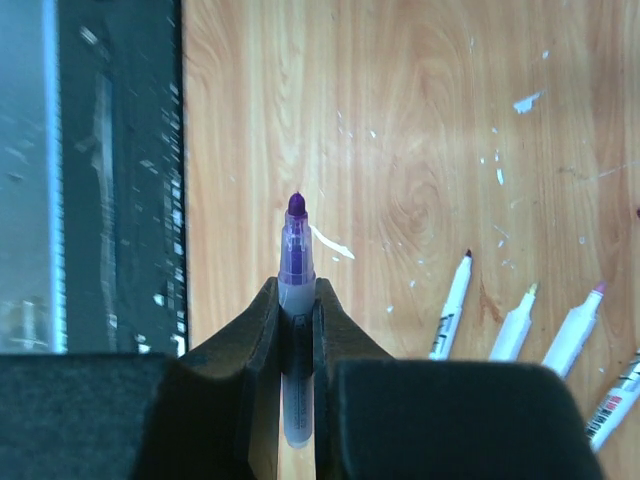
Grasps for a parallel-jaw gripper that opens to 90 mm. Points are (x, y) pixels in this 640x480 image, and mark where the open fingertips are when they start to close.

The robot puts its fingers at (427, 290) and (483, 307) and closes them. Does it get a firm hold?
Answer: Yes

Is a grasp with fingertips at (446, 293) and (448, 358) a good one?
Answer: No

